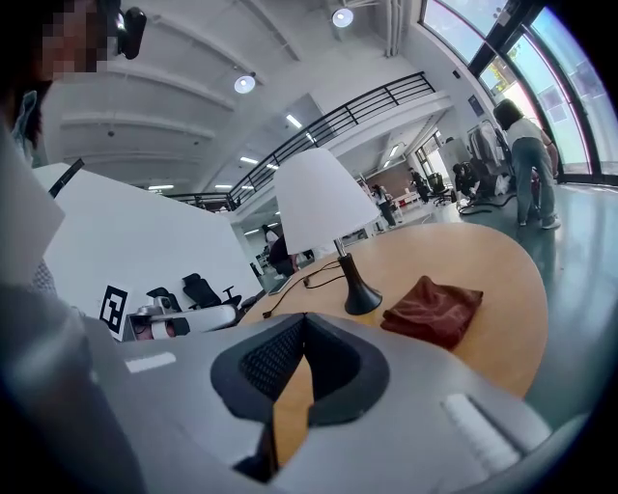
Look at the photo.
Report the point-to-point distance between pixel (302, 248) and the lamp seen at (319, 207).
Answer: ~0.068m
Now determine: pixel (391, 167) or pixel (296, 176), which is farther from the camera?
Answer: pixel (391, 167)
Say which is more distant from the camera: pixel (194, 261) or the lamp seen at (319, 207).
Answer: pixel (194, 261)
